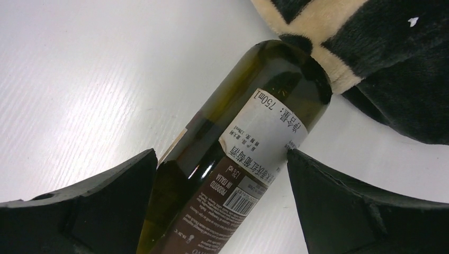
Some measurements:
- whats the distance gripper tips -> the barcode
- approximately 3.3 cm
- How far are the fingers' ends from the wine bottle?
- approximately 1.4 cm
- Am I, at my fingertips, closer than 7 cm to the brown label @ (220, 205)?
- yes
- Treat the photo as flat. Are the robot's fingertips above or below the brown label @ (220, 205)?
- above
